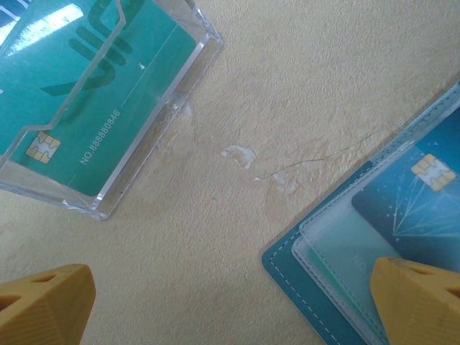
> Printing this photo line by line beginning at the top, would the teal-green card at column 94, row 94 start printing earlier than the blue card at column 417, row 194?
Yes.
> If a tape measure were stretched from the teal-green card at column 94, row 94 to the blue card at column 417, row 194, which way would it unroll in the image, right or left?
Right.
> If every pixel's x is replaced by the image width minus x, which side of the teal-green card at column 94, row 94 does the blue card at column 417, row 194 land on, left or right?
Left.
